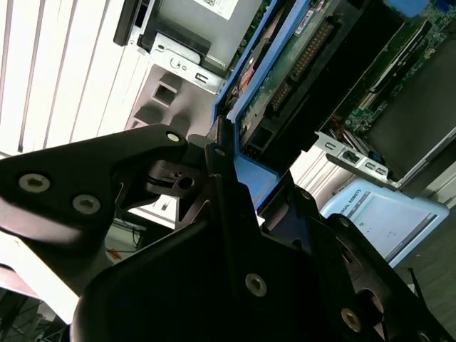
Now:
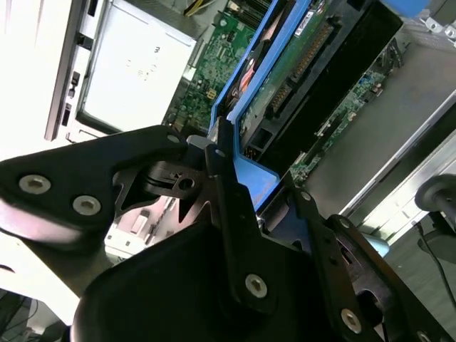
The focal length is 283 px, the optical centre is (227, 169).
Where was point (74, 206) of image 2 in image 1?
on the gripper
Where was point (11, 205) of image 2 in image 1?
on the gripper
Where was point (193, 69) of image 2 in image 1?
out of view
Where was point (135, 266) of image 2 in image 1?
on the gripper
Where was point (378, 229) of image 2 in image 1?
[436, 191]
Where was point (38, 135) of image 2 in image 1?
[106, 38]
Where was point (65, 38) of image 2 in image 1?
out of view
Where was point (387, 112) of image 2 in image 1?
out of view
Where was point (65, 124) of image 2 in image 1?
[139, 23]
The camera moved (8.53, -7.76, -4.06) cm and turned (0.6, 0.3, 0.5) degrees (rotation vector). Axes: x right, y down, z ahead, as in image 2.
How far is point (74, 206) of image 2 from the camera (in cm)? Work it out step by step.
In image 1: it moves with the camera, so can't triangulate
Estimated depth ≈ 6.6 cm
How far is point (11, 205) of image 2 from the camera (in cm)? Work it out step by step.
In image 1: it moves with the camera, so can't triangulate
Estimated depth ≈ 6.1 cm
